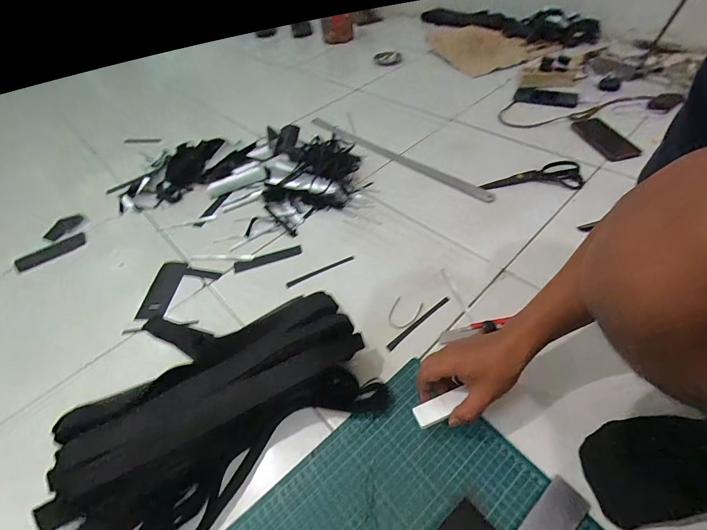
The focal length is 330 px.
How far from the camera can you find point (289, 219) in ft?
2.453

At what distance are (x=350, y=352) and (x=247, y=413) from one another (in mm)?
157

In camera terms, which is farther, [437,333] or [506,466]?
[437,333]

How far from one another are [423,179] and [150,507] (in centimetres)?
74.4

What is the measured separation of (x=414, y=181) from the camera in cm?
78.0

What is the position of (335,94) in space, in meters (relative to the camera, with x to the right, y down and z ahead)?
(-0.062, -0.592, 1.158)

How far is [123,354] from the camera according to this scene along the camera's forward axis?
567 millimetres

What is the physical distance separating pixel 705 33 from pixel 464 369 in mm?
1511

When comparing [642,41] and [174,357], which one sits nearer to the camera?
[174,357]

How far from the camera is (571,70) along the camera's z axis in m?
1.014

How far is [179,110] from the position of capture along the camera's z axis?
1149mm

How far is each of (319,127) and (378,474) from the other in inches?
35.01

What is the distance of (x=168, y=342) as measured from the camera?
57.0 centimetres

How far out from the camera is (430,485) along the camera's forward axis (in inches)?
16.01

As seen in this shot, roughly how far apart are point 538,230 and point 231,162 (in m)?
0.744

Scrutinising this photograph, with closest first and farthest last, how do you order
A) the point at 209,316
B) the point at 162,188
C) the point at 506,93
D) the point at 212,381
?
the point at 212,381
the point at 209,316
the point at 162,188
the point at 506,93

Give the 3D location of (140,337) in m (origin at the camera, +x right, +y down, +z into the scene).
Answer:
(-0.371, 0.126, 0.583)

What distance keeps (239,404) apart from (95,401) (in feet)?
0.817

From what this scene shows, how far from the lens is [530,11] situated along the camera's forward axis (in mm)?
1525

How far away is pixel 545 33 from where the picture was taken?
122.5 cm

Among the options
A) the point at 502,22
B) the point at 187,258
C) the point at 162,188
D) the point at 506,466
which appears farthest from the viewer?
the point at 502,22

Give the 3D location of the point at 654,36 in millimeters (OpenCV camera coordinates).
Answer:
(983, -747, 1090)

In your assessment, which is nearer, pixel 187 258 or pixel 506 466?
pixel 506 466
